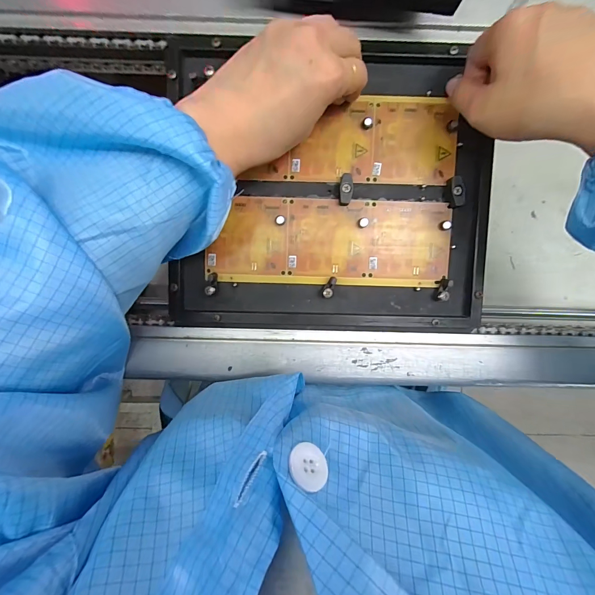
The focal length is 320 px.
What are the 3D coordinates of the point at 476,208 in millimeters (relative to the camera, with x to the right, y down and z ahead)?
(153, -76, 272)

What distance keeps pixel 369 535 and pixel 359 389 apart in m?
0.153

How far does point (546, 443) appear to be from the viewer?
3.109ft

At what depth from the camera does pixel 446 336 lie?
28.5cm

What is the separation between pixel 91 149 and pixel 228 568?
0.217 metres

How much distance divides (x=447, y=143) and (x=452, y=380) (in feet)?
0.674

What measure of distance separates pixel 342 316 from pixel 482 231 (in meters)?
0.139

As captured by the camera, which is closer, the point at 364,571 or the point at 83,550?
the point at 364,571

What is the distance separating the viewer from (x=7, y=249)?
0.149 m

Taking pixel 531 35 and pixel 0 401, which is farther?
pixel 531 35

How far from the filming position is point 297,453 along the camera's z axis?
144 millimetres

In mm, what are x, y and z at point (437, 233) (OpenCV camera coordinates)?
(122, -56, 277)

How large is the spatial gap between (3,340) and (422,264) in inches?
11.27

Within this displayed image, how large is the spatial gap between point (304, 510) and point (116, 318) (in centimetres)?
15.1

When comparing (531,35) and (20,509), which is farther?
(531,35)

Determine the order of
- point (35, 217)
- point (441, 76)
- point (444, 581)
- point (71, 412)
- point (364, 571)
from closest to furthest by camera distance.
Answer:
1. point (364, 571)
2. point (444, 581)
3. point (35, 217)
4. point (71, 412)
5. point (441, 76)

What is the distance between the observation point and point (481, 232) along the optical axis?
0.890 feet

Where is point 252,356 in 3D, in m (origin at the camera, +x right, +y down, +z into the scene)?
(-0.040, 0.052, 0.280)

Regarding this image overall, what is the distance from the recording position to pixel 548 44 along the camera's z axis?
180 mm

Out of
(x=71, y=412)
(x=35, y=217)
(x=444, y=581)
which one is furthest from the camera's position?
(x=71, y=412)

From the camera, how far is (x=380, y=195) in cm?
27.7

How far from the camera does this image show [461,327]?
278 millimetres

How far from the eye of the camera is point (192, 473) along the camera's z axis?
16.2 cm
